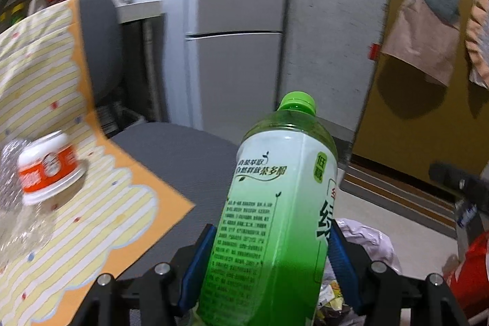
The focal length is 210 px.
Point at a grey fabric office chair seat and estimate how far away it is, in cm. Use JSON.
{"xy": [175, 153], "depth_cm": 29.3}
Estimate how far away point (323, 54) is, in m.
0.846
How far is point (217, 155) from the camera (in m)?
0.293
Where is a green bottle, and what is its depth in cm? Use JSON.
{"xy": [270, 238], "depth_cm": 8.5}
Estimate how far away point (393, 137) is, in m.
0.849
